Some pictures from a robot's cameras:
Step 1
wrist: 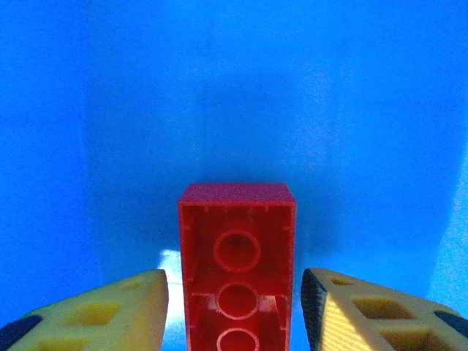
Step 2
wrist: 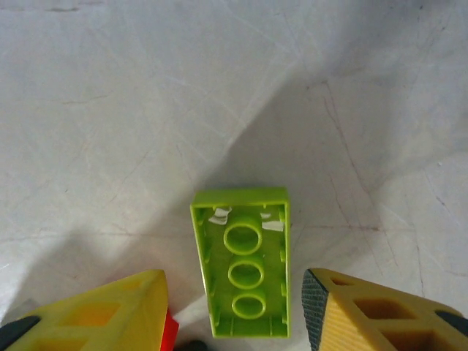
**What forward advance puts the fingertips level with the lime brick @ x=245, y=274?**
Looks like 0.4 in.

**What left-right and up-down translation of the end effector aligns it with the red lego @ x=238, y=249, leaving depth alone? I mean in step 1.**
Move 0.0 in right and 0.7 in up to align with the red lego @ x=238, y=249.

